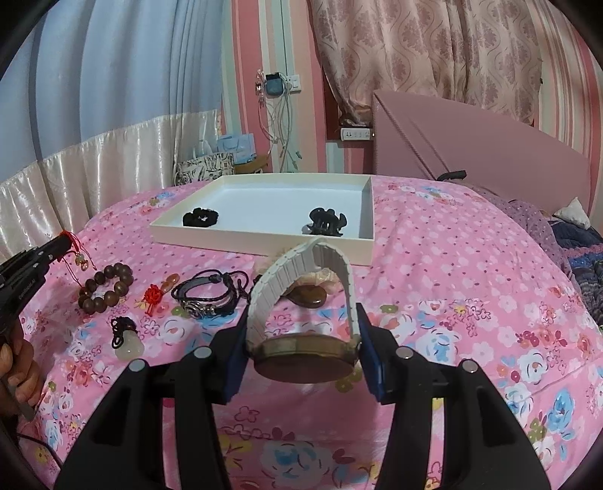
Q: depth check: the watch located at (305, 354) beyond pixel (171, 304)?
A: No
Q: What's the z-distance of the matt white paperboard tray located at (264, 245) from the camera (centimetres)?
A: 26.6 centimetres
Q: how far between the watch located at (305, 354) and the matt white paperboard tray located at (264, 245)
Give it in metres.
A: 0.198 metres
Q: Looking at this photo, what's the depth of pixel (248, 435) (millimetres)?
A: 107 millimetres
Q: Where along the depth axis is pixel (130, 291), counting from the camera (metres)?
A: 0.228 metres
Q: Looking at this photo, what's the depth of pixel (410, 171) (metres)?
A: 0.946 metres
